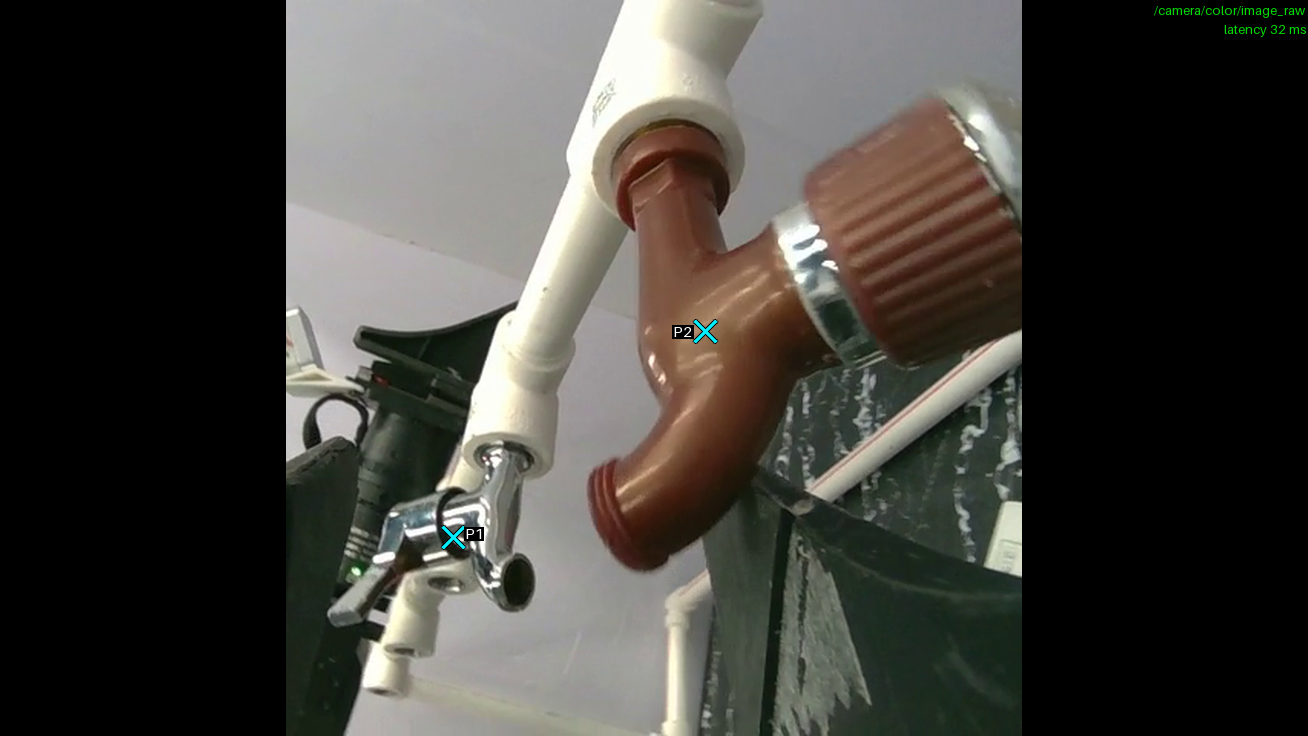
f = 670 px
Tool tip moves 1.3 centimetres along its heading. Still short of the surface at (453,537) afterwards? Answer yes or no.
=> Yes.
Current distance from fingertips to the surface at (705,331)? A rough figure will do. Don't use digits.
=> Six centimetres.
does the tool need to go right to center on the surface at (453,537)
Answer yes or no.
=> No.
